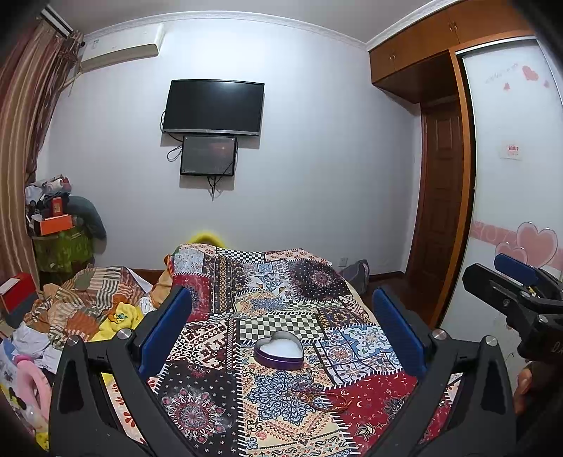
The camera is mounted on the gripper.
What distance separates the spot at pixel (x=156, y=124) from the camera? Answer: Close to 129cm.
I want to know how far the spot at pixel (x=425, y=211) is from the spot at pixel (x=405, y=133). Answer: Straight line: 83cm.
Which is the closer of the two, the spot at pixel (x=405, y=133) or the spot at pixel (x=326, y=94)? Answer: The spot at pixel (x=326, y=94).
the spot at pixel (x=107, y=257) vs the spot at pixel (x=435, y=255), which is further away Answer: That's the spot at pixel (x=435, y=255).
